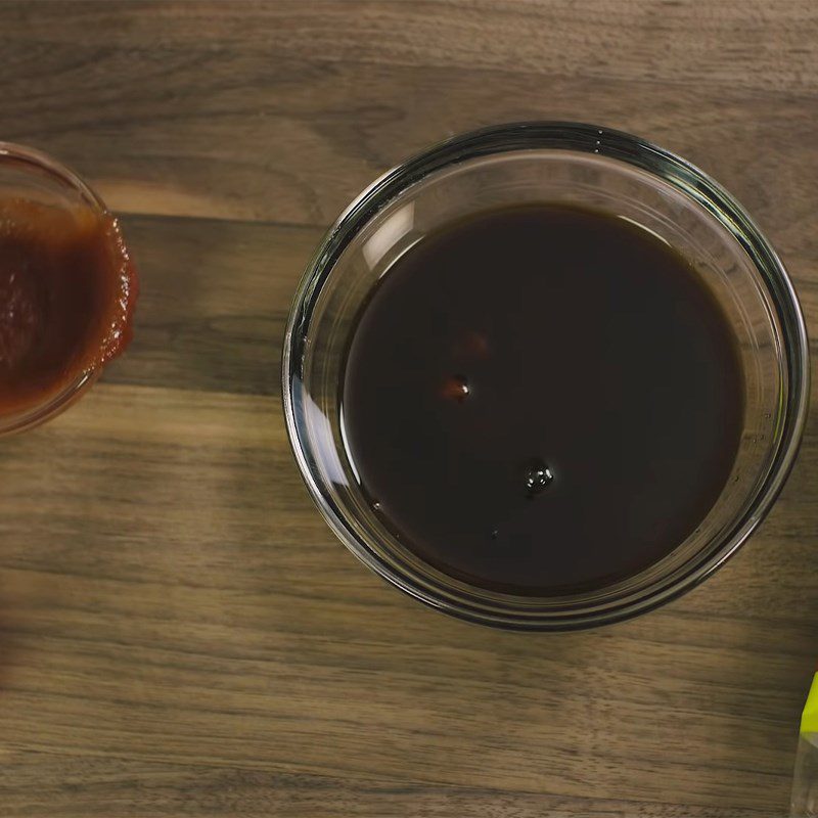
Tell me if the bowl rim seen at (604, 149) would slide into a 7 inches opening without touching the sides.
yep
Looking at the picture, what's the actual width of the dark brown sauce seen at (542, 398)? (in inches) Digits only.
3.6
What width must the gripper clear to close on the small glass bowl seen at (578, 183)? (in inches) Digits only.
4.7
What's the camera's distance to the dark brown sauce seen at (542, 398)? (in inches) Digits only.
14.4
